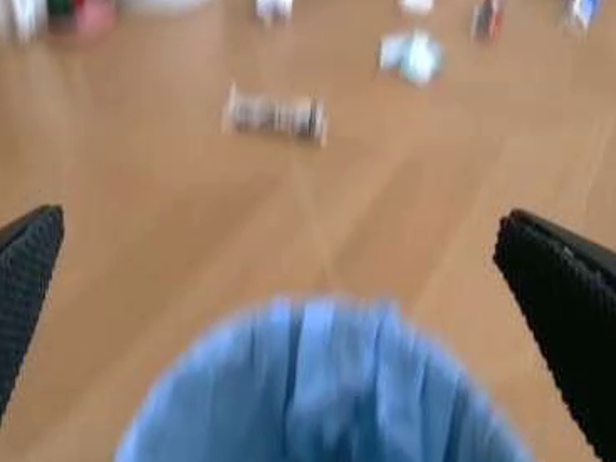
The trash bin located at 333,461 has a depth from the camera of 0.427 m.
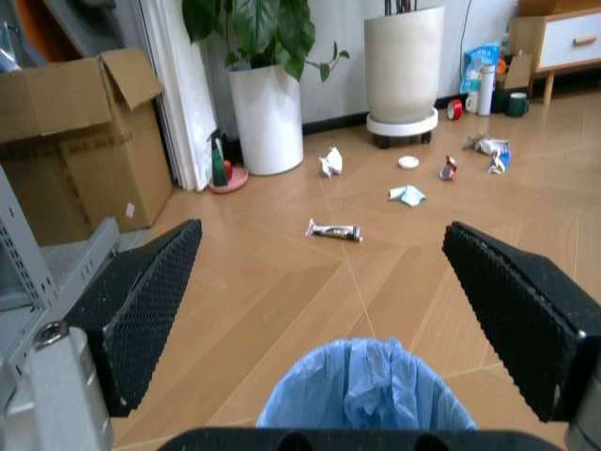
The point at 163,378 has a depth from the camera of 0.724 m.
